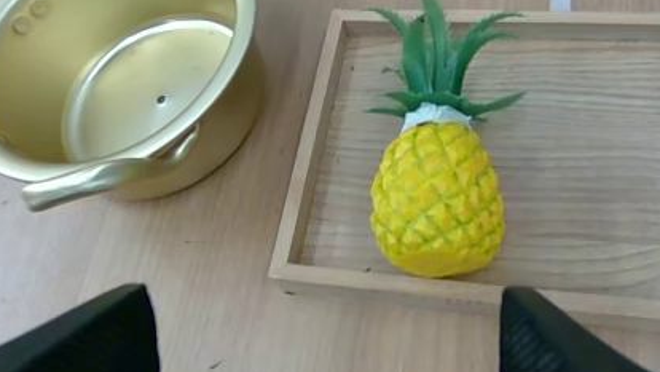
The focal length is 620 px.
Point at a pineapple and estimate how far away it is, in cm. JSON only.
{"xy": [436, 198], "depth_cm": 25.0}
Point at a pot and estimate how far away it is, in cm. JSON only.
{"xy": [110, 74], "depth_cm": 39.2}
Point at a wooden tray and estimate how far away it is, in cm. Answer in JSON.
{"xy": [609, 162], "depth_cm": 30.6}
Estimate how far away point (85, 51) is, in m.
0.388
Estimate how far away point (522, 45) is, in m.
0.346
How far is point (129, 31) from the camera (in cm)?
39.8
